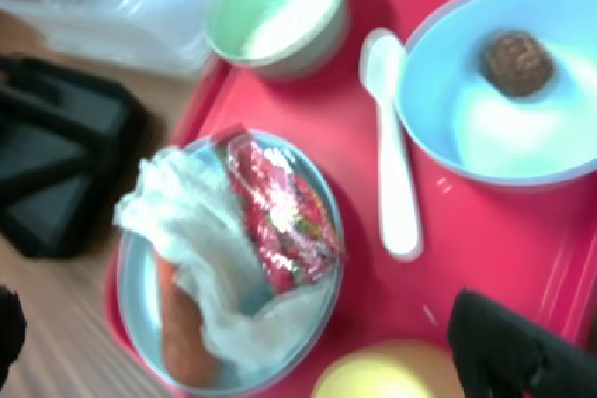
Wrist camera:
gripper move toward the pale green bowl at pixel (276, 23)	Right by 0.035 m, up by 0.001 m, forward by 0.336 m.
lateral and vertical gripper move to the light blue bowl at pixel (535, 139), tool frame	Right by 0.173 m, down by 0.035 m.
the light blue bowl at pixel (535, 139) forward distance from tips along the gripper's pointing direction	0.167 m.
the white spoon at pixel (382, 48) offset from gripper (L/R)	Right by 0.106 m.
